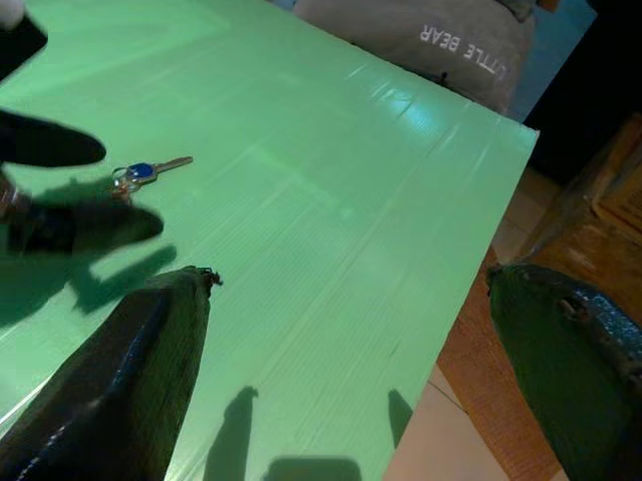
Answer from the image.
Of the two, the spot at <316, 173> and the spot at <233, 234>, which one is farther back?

the spot at <316, 173>

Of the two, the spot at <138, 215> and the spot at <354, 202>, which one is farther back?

the spot at <354, 202>

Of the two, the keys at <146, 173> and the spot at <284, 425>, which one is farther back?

the keys at <146, 173>

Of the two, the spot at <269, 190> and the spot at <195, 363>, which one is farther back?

the spot at <269, 190>

